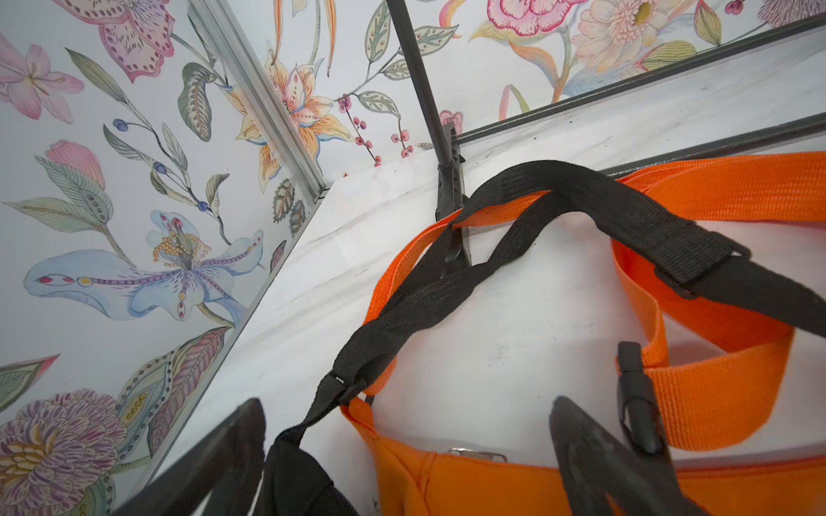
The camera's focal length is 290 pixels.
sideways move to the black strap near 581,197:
113mm to the right
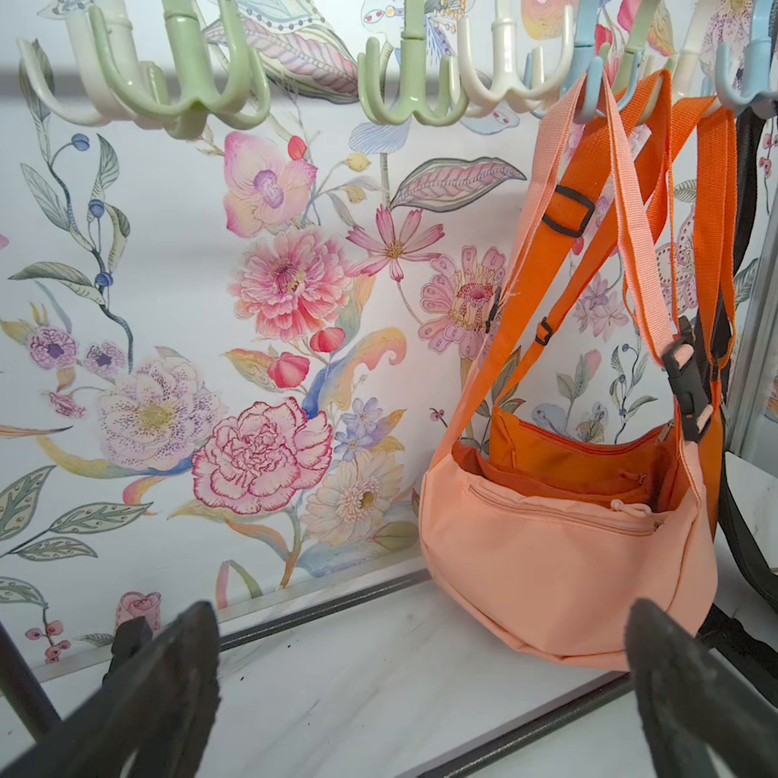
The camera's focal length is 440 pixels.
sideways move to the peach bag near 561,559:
126mm to the right
